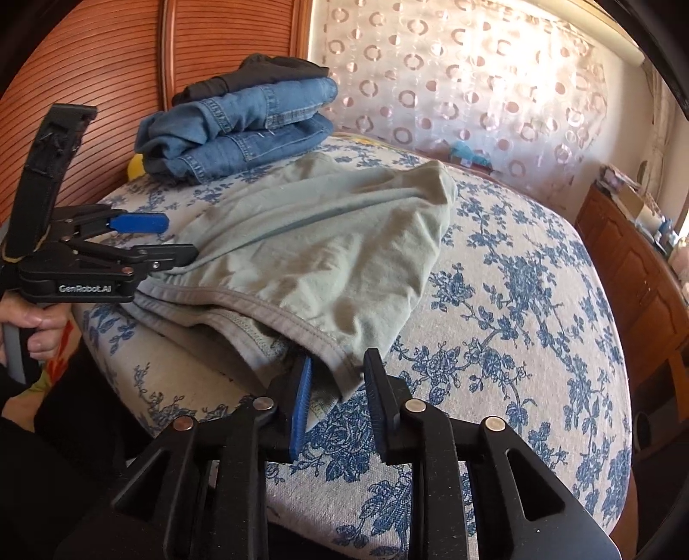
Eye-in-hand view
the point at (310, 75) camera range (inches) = 11.4
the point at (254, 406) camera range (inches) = 2.9
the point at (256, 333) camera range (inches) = 4.7
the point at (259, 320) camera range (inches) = 4.8
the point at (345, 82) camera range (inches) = 66.5
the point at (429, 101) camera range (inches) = 59.8
